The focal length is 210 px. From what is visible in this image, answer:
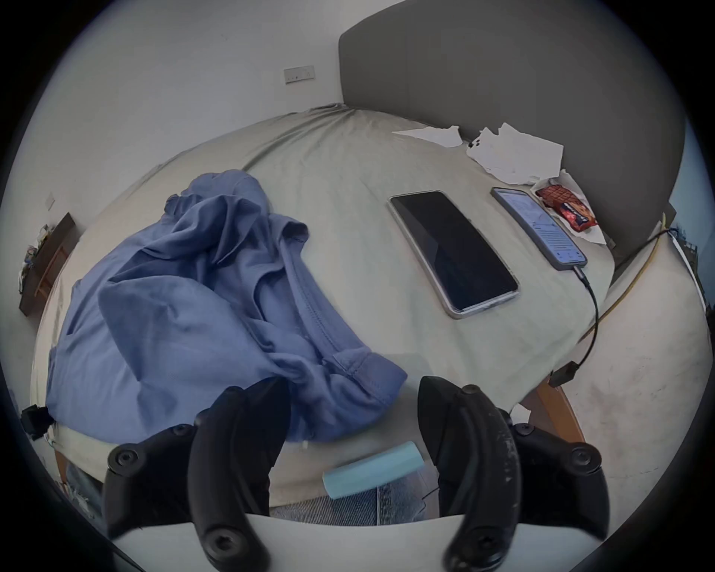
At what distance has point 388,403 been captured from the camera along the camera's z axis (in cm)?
10.3

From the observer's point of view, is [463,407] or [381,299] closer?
[463,407]

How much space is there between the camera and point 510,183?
276mm

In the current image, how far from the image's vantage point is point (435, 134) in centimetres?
42.7

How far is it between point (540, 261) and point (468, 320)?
5.03 inches

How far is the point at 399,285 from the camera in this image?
0.163 m

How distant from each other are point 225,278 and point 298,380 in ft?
0.415

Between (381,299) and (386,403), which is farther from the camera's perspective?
(381,299)

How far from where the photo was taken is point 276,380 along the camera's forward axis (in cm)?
9.6

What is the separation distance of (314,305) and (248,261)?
0.079m

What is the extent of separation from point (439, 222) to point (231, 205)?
0.702 feet

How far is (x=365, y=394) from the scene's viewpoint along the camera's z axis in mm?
105

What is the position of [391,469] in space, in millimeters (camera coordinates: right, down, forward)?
(17, 89, 77)

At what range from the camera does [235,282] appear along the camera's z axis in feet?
0.561

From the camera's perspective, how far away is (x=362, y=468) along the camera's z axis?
3.08 inches

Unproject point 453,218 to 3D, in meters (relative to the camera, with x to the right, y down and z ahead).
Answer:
(0.103, -0.072, 0.204)

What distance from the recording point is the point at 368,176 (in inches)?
10.89

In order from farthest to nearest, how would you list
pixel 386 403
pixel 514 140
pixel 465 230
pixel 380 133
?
pixel 380 133, pixel 514 140, pixel 465 230, pixel 386 403

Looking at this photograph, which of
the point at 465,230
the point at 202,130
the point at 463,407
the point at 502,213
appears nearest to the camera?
the point at 463,407

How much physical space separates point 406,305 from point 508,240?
149 millimetres

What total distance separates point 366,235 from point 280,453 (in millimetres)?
189

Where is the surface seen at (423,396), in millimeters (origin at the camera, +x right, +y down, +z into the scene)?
(34, 57, 97)

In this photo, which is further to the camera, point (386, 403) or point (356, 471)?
point (386, 403)
